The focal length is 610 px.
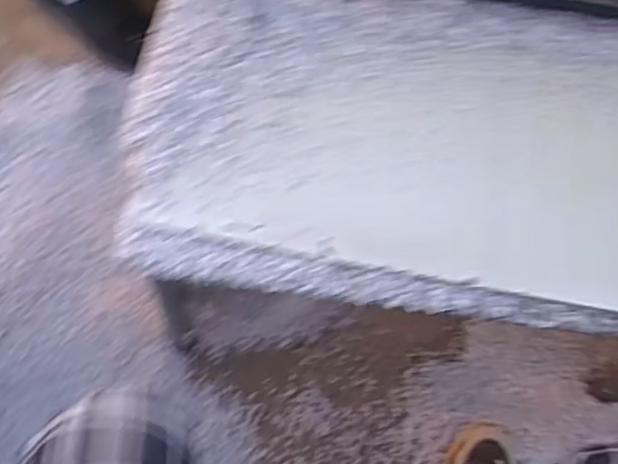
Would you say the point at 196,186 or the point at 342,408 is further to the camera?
the point at 342,408

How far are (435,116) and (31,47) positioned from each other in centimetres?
70.3

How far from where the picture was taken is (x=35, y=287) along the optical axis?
78.1 cm

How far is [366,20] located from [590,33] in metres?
0.20

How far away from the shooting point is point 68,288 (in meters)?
0.79

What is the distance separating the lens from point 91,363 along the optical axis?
754mm

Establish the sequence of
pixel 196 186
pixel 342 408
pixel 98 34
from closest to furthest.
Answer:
pixel 196 186
pixel 342 408
pixel 98 34

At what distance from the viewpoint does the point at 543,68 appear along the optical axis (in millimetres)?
592

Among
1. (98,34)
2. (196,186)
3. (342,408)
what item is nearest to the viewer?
(196,186)

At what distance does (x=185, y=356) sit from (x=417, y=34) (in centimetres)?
47.0

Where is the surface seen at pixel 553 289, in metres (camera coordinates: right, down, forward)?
(0.189, 0.046, 0.508)

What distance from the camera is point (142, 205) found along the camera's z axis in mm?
505

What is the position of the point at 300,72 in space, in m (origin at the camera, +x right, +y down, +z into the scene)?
(-0.010, -0.147, 0.572)

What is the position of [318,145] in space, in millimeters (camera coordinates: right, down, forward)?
(5, -76, 546)

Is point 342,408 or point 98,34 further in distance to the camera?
point 98,34

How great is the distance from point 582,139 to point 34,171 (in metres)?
0.69

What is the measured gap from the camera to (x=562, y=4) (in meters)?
0.60

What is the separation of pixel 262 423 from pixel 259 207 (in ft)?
1.21

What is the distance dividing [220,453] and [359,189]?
40.4 centimetres

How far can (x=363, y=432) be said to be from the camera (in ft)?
2.54

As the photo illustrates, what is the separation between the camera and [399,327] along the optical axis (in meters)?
0.84

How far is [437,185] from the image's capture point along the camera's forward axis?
1.803 feet

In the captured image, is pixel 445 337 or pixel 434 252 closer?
pixel 434 252
